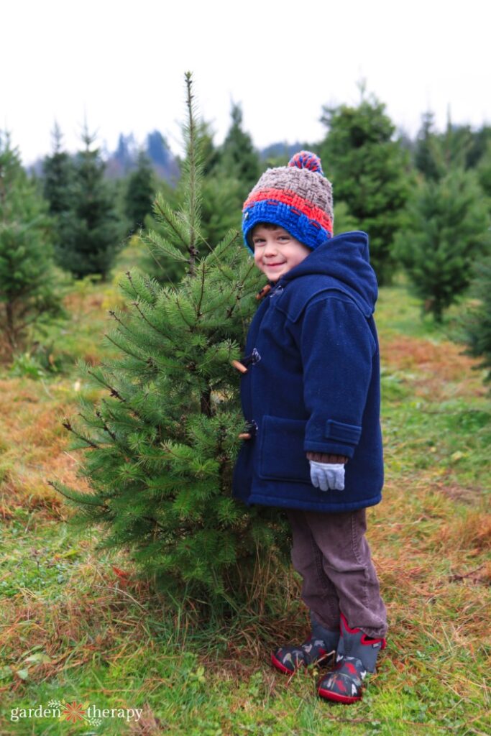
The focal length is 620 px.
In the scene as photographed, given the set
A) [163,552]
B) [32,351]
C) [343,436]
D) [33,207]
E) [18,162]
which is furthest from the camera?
[18,162]

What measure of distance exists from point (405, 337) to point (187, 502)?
7.71 m

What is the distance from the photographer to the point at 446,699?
2.35m

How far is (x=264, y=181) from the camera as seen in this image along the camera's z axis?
238 cm

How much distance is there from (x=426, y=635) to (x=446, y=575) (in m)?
0.57

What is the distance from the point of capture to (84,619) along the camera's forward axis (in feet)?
8.77

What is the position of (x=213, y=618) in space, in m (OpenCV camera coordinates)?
(-0.14, 1.07, 2.67)

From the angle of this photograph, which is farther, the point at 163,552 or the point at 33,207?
the point at 33,207

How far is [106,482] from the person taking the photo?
246cm

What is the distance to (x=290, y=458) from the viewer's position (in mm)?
2219

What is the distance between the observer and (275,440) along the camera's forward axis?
223cm

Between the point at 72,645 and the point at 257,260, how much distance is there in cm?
174

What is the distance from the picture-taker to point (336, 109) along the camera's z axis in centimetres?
1400

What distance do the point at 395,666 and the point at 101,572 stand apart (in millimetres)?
1402

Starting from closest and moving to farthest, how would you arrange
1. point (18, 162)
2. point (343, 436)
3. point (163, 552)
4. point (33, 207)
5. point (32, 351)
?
point (343, 436), point (163, 552), point (32, 351), point (33, 207), point (18, 162)

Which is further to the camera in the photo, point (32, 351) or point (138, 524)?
point (32, 351)

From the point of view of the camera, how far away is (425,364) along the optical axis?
25.8 ft

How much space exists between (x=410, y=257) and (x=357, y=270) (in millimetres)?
8952

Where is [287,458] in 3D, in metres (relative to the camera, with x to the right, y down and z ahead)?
(0.15, 0.32, 2.22)

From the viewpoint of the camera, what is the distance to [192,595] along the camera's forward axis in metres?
2.68

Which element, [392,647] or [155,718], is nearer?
[155,718]

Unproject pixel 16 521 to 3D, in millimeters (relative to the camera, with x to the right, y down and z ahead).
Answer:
(-1322, 887, 3605)

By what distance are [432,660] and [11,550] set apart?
2.16 m
